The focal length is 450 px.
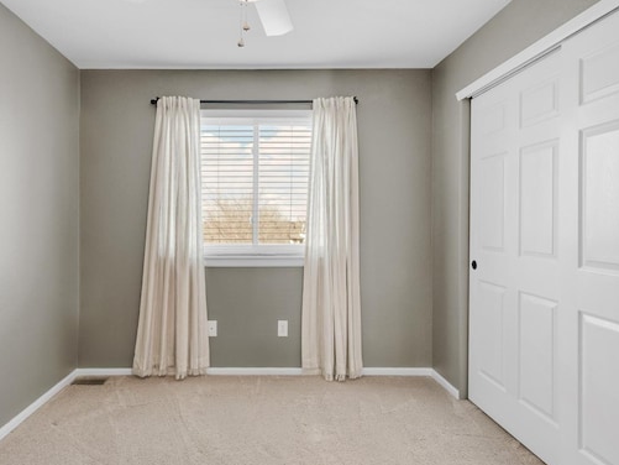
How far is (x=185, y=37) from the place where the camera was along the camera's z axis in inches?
118

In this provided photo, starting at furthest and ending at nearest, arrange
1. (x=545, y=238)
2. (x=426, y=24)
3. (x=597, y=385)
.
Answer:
(x=426, y=24), (x=545, y=238), (x=597, y=385)

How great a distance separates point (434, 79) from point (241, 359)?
2.76 metres

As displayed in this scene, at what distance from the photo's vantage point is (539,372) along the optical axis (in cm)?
243

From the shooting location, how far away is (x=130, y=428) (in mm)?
2736

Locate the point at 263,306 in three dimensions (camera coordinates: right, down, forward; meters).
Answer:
(-0.38, 0.60, 3.71)

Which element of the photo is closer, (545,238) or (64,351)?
(545,238)

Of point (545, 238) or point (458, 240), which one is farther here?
point (458, 240)

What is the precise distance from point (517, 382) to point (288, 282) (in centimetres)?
181

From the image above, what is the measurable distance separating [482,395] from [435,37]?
95.0 inches

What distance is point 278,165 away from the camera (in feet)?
12.3

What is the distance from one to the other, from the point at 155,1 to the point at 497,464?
3.11 m

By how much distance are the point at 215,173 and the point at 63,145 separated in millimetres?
1148

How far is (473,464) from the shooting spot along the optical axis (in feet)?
7.76

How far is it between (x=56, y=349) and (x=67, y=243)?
0.79 meters

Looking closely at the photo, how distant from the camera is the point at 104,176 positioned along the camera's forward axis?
366cm

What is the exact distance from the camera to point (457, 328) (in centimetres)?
328

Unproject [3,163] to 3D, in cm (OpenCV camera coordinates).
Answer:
(-179, -40, 261)

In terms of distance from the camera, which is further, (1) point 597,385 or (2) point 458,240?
(2) point 458,240

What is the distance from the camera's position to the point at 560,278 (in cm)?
218

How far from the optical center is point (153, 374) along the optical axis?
3595 millimetres

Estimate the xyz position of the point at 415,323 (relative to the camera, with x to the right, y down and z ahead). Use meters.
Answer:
(0.88, 0.75, 3.75)

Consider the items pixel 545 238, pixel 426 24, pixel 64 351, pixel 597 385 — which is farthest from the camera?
pixel 64 351
